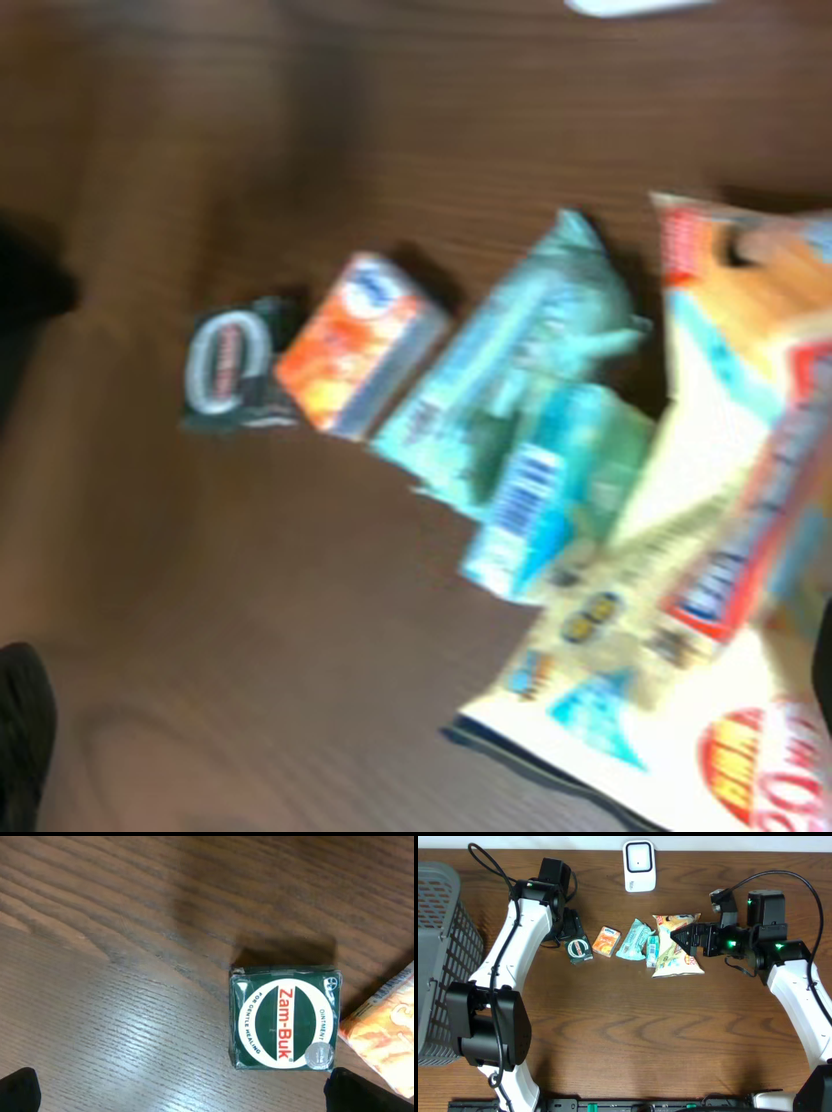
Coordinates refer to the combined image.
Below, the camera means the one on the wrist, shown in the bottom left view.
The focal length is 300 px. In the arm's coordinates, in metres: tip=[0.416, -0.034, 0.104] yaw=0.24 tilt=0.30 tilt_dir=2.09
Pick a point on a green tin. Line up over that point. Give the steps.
Green tin: at (285, 1029)
Spot straight below the gripper: (192, 1003)
Error right in the image: about 0.056 m
Error up in the image: about -0.007 m
Image right, in the arm's axes = (cos(yaw), sin(yaw)) = (cos(0.24), sin(0.24)) = (0.971, 0.238)
Image up, in the arm's axes = (-sin(yaw), cos(yaw)) = (-0.238, 0.971)
Move = error right * image right + error up * image up = 0.056 * (0.971, 0.238) + (-0.007) * (-0.238, 0.971) = (0.056, 0.007) m
Goal = tip + move = (0.416, -0.034) + (0.056, 0.007) = (0.472, -0.027) m
Length of the move = sqrt(0.056^2 + 0.007^2) = 0.056 m
Already lined up (within 0.02 m)? 0.056 >= 0.02, so no
